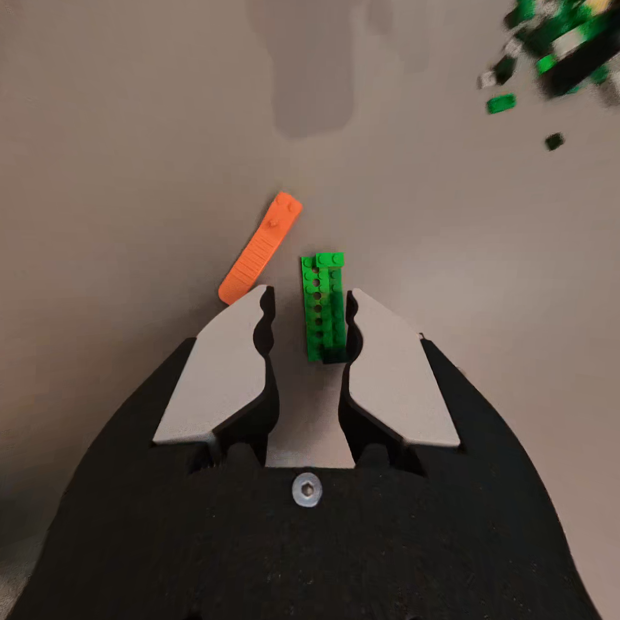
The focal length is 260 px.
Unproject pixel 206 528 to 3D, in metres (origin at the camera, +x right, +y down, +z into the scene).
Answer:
(-0.018, 0.037, 0.044)

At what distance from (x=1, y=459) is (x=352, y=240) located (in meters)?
0.250

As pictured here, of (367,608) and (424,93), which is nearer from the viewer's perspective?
(367,608)

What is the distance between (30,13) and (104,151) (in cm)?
8.4

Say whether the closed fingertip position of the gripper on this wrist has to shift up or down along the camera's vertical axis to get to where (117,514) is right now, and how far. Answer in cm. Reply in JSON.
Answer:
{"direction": "down", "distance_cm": 4.8}

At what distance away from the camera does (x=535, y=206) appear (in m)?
0.168

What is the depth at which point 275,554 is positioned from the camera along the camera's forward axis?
0.042 meters

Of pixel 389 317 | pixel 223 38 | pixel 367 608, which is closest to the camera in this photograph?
pixel 367 608

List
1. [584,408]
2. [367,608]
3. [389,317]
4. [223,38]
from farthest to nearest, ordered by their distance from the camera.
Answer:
[584,408] > [223,38] > [389,317] > [367,608]

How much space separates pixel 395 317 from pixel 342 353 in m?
0.062

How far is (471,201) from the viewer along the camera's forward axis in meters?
0.166

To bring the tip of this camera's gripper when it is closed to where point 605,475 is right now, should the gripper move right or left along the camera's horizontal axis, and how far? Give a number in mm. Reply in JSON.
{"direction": "right", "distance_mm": 200}

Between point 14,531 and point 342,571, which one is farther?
point 14,531

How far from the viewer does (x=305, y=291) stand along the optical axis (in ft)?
0.515

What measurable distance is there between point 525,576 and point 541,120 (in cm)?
23.5

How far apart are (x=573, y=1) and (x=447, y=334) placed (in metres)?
0.219

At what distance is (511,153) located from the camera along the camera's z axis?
0.544ft

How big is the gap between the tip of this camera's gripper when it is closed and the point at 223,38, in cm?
15.9

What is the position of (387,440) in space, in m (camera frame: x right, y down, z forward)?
(0.019, 0.032, 0.064)

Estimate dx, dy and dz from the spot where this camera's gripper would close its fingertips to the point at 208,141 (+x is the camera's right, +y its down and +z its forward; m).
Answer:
(-0.061, -0.091, 0.012)

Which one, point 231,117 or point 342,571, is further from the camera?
point 231,117

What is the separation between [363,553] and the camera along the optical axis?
0.137ft

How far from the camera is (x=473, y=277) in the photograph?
0.167 m

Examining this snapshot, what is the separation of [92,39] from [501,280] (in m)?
0.284

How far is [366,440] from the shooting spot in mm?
71

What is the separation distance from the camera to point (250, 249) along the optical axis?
154 millimetres

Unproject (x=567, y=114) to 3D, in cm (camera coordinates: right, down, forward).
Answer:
(16.5, -12.5, 16.7)
